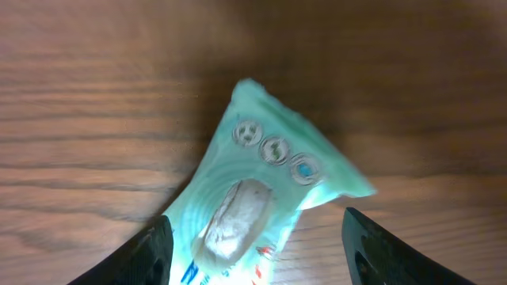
Operator: Would moving the gripper 6.7 cm in its pointing direction leave it still before the packet at (273, 170)?
(A) No
(B) Yes
Robot: A
Operator: Say whether the packet at (273, 170) is left of the gripper.
(A) Yes
(B) No
Robot: B
